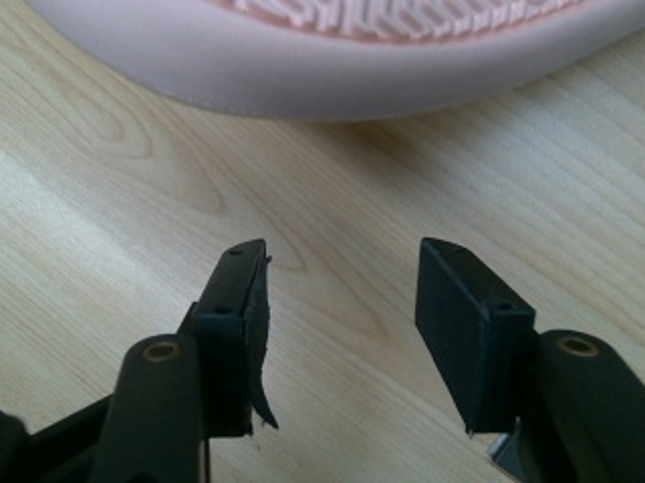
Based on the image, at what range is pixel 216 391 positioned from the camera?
0.246ft

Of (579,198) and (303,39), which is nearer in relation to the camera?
(303,39)

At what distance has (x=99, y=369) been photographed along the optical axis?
0.17m

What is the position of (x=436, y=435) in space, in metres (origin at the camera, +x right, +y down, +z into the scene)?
(0.044, 0.076, 0.171)

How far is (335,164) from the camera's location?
0.564 ft

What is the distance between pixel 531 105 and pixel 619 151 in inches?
1.53

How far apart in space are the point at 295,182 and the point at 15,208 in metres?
0.11

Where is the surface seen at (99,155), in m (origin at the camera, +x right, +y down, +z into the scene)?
(-0.089, -0.034, 0.170)

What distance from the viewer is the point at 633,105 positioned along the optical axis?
6.83 inches

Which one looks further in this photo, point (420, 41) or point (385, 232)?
point (385, 232)

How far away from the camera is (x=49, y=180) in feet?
0.56

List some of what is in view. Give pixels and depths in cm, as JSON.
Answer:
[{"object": "soft sidewall", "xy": [285, 69], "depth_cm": 7.5}]

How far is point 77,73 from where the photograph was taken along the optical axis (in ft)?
0.56

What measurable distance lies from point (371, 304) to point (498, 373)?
3.80 inches

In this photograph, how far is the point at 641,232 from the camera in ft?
0.57

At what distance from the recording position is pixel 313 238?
0.562 ft
